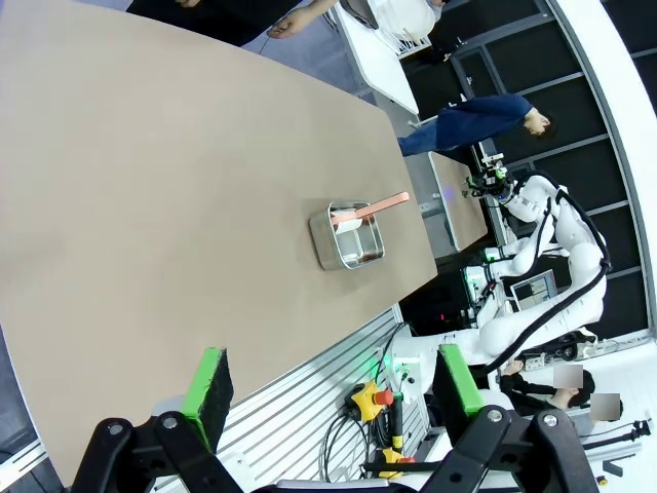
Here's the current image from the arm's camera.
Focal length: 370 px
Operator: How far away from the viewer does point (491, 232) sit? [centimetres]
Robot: 406
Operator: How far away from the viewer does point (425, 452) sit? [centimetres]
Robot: 113
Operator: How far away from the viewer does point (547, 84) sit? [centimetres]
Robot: 370
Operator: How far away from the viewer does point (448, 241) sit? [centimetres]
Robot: 208
